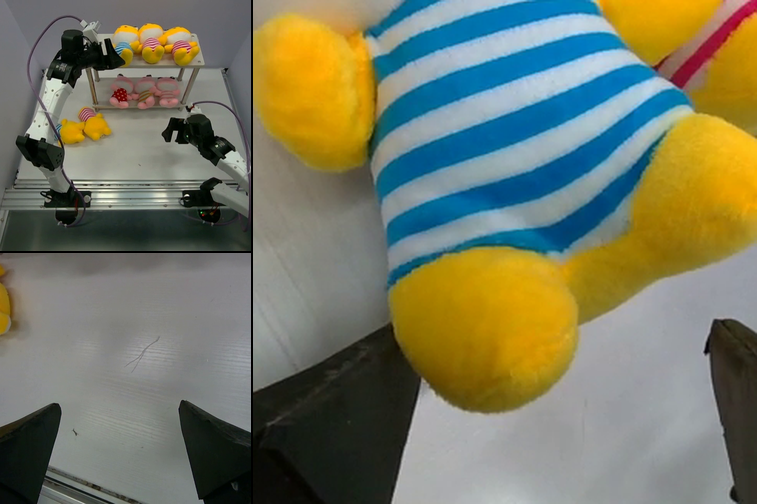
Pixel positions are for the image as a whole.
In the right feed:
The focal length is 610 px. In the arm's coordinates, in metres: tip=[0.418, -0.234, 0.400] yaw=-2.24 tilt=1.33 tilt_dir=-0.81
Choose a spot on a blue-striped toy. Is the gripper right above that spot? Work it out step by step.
Blue-striped toy: pixel (500, 114)
Spot straight below the gripper: (564, 326)
Gap right in the image ≈ -0.030 m
Gap up in the image ≈ 0.036 m
Image right, in the arm's axes = (cos(yaw), sin(yaw)) = (cos(-2.24), sin(-2.24)) = (-0.620, -0.784)
Image up, in the arm's axes = (-sin(yaw), cos(yaw)) = (0.784, -0.620)
Move = gap right · image right + gap up · image up = -0.030 · (-0.620, -0.784) + 0.036 · (0.784, -0.620) = (0.047, 0.001) m
New position = tip + move = (0.418, -0.234) + (0.047, 0.001) = (0.465, -0.233) m
Distance to move = √(0.047² + 0.001²) = 0.047 m
Lined up (within 0.02 m)? 0.047 ≥ 0.02, so no
